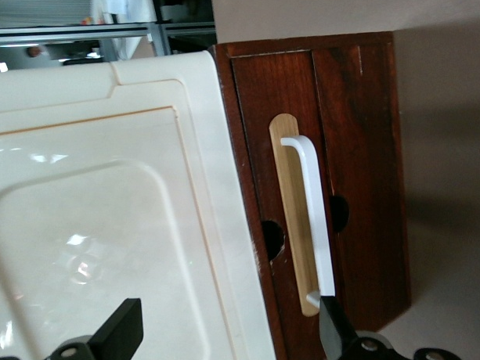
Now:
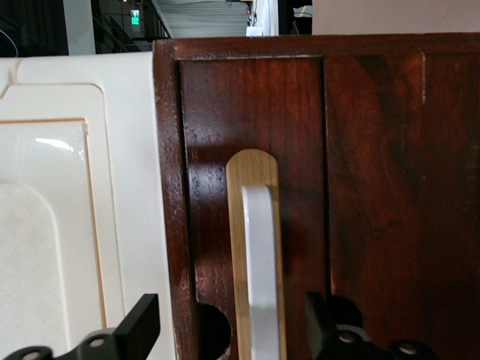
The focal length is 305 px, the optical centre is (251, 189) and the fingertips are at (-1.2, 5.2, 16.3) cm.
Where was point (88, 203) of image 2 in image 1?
[184, 168]
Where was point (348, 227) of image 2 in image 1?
[336, 153]
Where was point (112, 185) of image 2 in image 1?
[199, 152]
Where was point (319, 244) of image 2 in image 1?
[323, 167]
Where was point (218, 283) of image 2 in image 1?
[272, 204]
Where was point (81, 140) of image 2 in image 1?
[173, 122]
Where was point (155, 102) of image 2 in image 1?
[220, 88]
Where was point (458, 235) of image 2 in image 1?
[384, 148]
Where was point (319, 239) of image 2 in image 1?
[322, 164]
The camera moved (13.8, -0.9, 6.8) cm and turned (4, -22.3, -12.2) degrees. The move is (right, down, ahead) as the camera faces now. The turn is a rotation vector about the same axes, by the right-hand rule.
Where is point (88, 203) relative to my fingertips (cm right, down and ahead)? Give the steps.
In image 1: (184, 168)
Lens distortion: small
Without the rotation = (184, 168) rotated by (-4, 22.3, 12.2) degrees = (307, 189)
Disparity in x = 307 − 88 = 219 px
Pixels from centre = 307 − 251 = 56 px
Depth = (focal length × move right − pixels from centre × move ahead) / disparity = (305 × 13.8 − 56 × 6.8) / 219 = (4209 − 380.8) / 219 = 3828.2 / 219 = 17.5 cm
Right of the camera = (x − centre x) × depth / focal length = (88 − 251) × 17.5 / 305 = -9.4 cm
Down from the camera = (y − centre y) × depth / focal length = (203 − 189) × 17.5 / 305 = 0.8 cm
From the fingertips = (right, down, depth) − fingertips = (-9.4, 0.8, 17.5) − (-1.2, 5.2, 16.3) = (-8.2, -4.4, 1.2) cm
Would the fingertips close on that exact spot? no
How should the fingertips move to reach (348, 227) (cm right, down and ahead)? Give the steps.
In image 1: (336, 153)
Lens distortion: small
Without the rotation = (336, 153) rotated by (-4, 22.3, 12.2) degrees = (492, 206)
Disparity in x = 492 − 348 = 144 px
Pixels from centre = 492 − 251 = 241 px
Depth = (focal length × move right − pixels from centre × move ahead) / disparity = (305 × 13.8 − 241 × 6.8) / 144 = (4209 − 1638.8) / 144 = 2570.2 / 144 = 17.8 cm
Right of the camera = (x − centre x) × depth / focal length = (348 − 251) × 17.8 / 305 = 5.7 cm
Down from the camera = (y − centre y) × depth / focal length = (227 − 189) × 17.8 / 305 = 2.2 cm
From the fingertips = (right, down, depth) − fingertips = (5.7, 2.2, 17.8) − (-1.2, 5.2, 16.3) = (6.9, -3.0, 1.5) cm
Would the fingertips close on that exact spot? no
